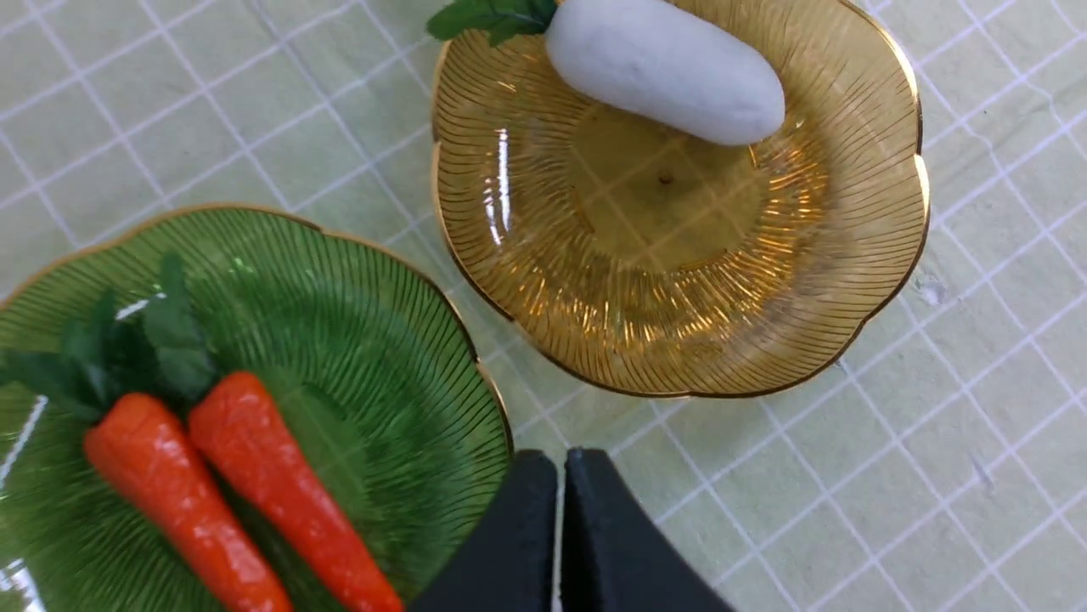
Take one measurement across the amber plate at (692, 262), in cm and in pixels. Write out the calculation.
Physical size ≈ 24.4 cm
Edge pixels: (435, 198), (927, 198)
Size in the image = 927 - 435 = 492 px
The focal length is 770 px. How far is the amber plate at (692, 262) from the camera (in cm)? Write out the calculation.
Depth = focal length · physical size / size in the image = 770 · 24.4 / 492 = 38.2 cm
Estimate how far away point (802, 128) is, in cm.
41.8
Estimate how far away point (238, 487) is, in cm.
33.9
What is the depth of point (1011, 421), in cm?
40.9
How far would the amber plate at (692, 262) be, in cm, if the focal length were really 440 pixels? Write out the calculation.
Depth = focal length · physical size / size in the image = 440 · 24.4 / 492 = 21.8 cm
